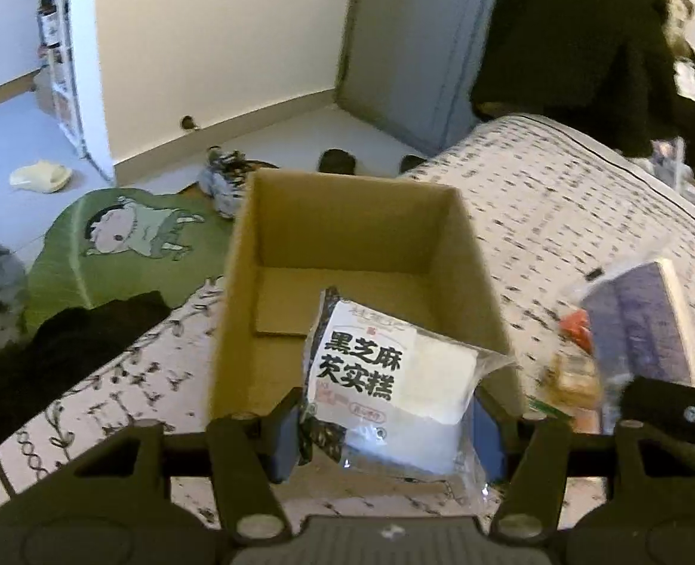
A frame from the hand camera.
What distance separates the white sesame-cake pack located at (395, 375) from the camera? 12.7cm
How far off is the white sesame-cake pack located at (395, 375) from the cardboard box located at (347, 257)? 23.1cm
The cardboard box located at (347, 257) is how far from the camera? 35.3cm
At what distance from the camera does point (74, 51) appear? 93.4cm
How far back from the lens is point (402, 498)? 24.8cm
